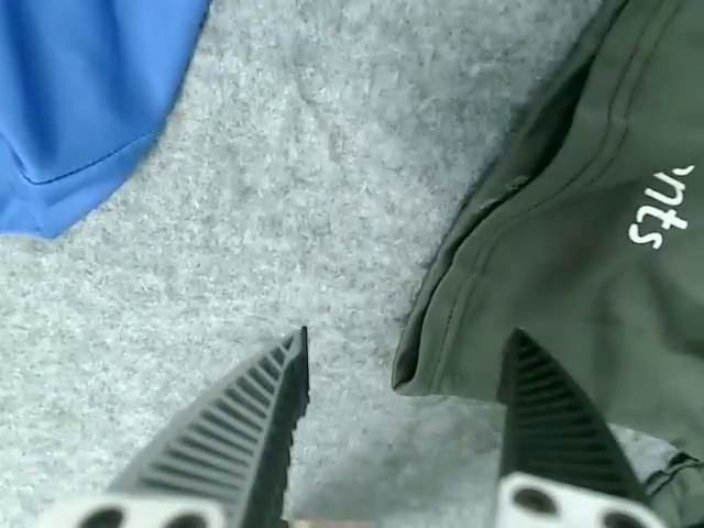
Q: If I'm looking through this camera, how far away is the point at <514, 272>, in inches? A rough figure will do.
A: 8
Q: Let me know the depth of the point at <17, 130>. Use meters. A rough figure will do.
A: 0.13
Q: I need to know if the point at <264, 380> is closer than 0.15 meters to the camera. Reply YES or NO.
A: YES
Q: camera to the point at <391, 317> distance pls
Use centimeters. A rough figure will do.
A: 20
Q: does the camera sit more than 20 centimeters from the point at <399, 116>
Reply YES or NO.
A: NO
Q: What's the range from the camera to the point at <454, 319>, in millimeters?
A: 200
